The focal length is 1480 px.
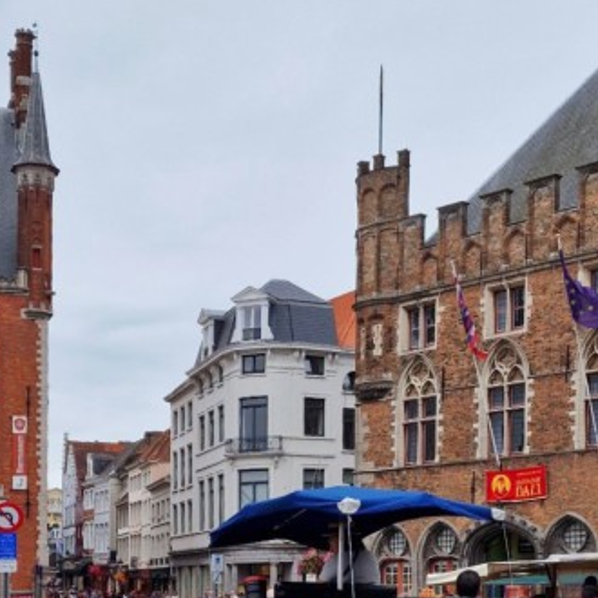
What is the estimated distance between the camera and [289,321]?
209 feet

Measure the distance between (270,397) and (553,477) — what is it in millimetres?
28643

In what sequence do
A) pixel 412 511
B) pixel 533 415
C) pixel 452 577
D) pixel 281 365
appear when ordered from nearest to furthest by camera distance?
pixel 412 511
pixel 452 577
pixel 533 415
pixel 281 365

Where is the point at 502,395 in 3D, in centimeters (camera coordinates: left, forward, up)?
(-510, 3688, -242)

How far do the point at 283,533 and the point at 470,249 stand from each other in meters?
27.5

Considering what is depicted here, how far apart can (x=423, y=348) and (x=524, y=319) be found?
3598 millimetres

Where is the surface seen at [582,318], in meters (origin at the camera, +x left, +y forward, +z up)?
(-6.23, 32.44, -0.41)

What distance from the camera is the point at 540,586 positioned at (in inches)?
1029

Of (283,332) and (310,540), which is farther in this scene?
(283,332)

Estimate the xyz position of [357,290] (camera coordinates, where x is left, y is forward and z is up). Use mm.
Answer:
(-1641, 41351, 223)

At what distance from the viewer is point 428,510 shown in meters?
10.5

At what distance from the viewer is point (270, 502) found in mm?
10457

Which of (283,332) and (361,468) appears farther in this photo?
(283,332)

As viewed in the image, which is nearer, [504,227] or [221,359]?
[504,227]

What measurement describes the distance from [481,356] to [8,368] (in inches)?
926

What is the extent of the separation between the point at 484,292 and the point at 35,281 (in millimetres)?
22728

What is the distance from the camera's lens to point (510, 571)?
26.8 metres

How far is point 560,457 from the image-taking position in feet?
114

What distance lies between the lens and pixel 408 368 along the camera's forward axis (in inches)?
1560

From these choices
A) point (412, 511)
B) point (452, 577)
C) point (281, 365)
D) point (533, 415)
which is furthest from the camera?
point (281, 365)

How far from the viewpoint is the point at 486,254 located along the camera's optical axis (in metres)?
37.8

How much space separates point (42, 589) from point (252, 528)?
45.3 m

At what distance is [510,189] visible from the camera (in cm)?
3768
